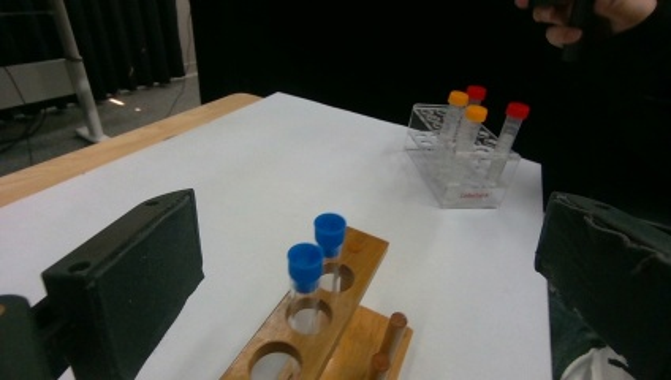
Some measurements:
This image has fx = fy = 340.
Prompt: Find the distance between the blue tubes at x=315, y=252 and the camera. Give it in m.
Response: 0.156 meters

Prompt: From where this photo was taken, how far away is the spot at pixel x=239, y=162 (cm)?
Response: 45.7 centimeters

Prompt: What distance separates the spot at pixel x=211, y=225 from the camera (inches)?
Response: 13.7 inches

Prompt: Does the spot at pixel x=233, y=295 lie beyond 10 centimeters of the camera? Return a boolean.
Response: True

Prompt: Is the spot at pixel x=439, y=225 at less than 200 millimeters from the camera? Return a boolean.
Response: False

